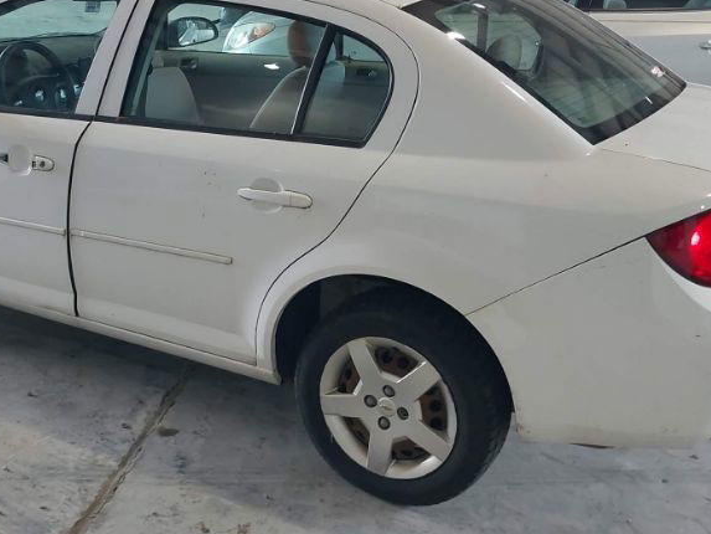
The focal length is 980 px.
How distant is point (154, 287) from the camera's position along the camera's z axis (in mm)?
3011

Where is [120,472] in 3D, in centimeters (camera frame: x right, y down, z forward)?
(-72, 63, 298)

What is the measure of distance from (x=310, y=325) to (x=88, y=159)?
33.9 inches

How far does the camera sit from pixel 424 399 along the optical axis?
2.77 meters

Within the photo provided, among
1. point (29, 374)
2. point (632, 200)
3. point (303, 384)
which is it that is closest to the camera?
point (632, 200)

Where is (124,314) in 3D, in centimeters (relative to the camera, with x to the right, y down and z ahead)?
(-74, 15, 311)

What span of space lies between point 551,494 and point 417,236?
3.19 feet

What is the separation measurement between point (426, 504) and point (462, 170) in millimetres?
964

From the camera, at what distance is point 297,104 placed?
278cm

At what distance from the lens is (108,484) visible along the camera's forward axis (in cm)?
292

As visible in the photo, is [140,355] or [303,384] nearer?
[303,384]

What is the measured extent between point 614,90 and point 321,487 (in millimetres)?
1476

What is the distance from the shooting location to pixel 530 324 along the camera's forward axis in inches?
99.2

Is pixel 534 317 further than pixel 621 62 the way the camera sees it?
No

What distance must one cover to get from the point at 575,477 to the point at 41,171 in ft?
6.32

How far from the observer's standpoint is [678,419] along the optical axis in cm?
251

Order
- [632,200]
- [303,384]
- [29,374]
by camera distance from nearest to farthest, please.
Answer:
[632,200]
[303,384]
[29,374]

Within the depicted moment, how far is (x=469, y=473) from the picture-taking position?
274 centimetres

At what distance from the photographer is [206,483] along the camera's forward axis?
295 cm

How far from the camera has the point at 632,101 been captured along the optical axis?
9.77 feet

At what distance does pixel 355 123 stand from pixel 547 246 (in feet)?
2.09

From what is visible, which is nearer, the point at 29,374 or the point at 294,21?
the point at 294,21

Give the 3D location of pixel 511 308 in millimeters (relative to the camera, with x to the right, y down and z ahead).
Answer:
(390, 103, 2522)
